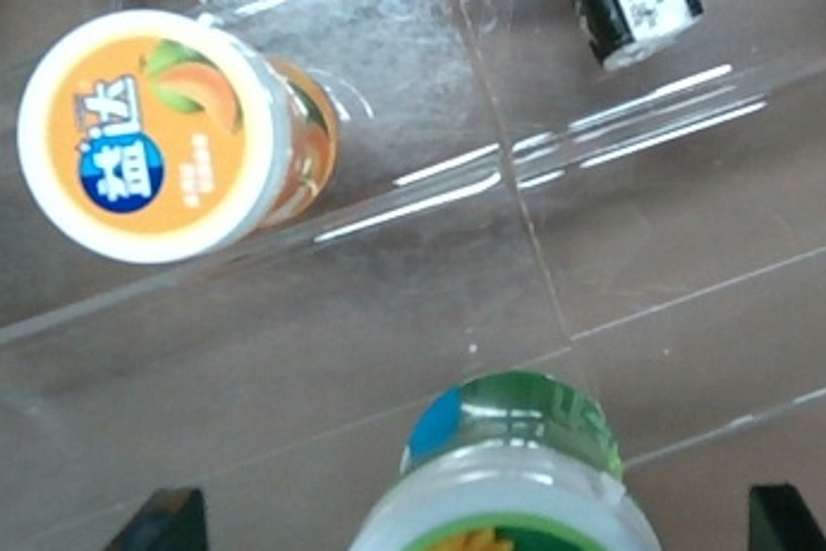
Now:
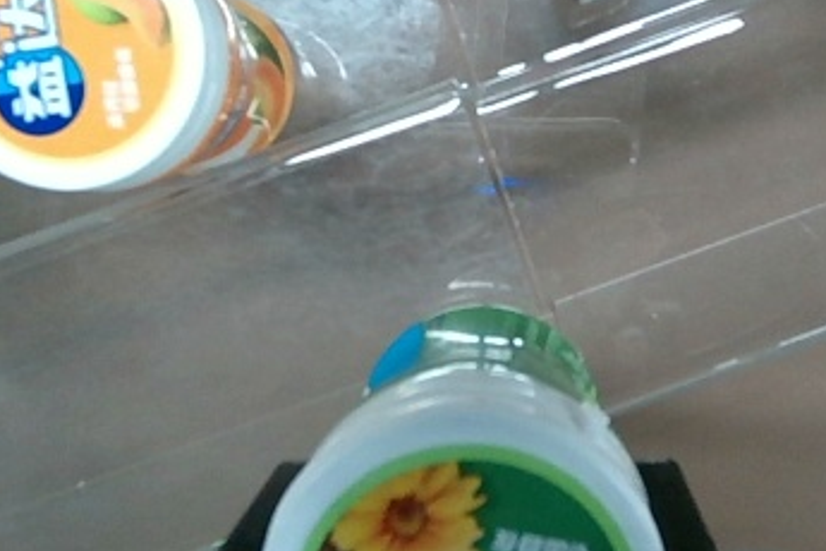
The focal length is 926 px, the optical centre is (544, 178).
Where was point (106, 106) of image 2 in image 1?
[183, 187]
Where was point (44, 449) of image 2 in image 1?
[114, 493]
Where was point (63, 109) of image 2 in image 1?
[144, 189]
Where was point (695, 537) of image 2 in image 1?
on the gripper
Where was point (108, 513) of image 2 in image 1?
out of view
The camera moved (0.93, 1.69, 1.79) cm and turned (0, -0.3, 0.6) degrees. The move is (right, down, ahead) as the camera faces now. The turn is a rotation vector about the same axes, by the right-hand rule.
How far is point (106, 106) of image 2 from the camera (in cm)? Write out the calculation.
In image 1: (183, 187)
Lens distortion: small
Without the rotation = (183, 187) rotated by (0, 0.3, -0.6) degrees = (189, 191)
Shift in y = 191 - 106 = 85 px
Pixels from centre = 191 - 178 = 13 px
Depth = (focal length × move down - pixels from centre × move ahead) / shift = (926 × 1.69 - 13 × 1.79) / 85 = (1564.94 - 23.27) / 85 = 1541.67 / 85 = 18.1 cm
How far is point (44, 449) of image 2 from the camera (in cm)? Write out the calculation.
In image 1: (114, 493)
Lens distortion: small
Without the rotation = (114, 493) rotated by (0, 0.3, -0.6) degrees = (123, 497)
Shift in x = 123 - 44 = 79 px
Pixels from centre = 123 - 544 = -421 px
Depth = (focal length × move right - pixels from centre × move ahead) / shift = (926 × 0.93 - (-421) × 1.79) / 79 = (861.18 - (-753.59)) / 79 = 1614.77 / 79 = 20.4 cm
